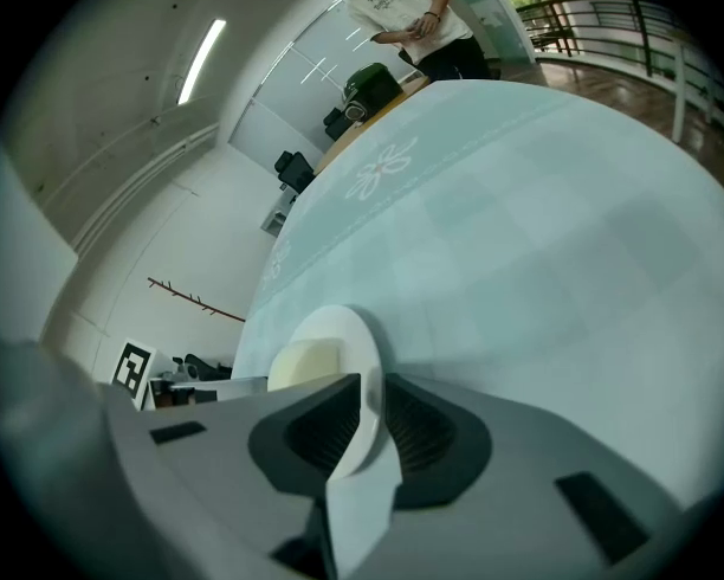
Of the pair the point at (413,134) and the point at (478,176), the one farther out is the point at (413,134).
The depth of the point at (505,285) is 0.083 m.
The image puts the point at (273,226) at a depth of 2.857 m.
